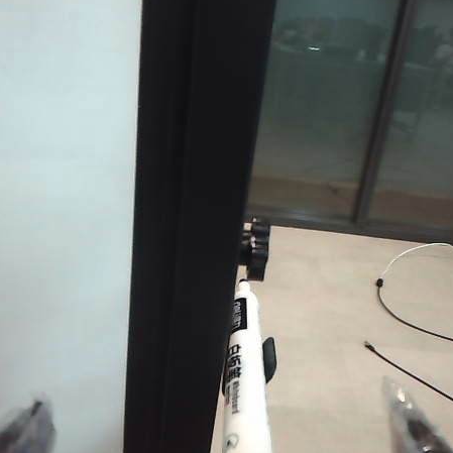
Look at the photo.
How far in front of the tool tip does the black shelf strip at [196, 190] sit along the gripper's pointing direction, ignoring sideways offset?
5.8 cm
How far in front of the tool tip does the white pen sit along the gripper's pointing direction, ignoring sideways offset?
4.7 cm
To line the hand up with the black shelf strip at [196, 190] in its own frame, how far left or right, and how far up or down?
left: 1.2 cm, up: 2.1 cm
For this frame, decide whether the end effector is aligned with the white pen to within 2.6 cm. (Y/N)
N
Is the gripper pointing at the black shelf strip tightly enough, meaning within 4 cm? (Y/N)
Y
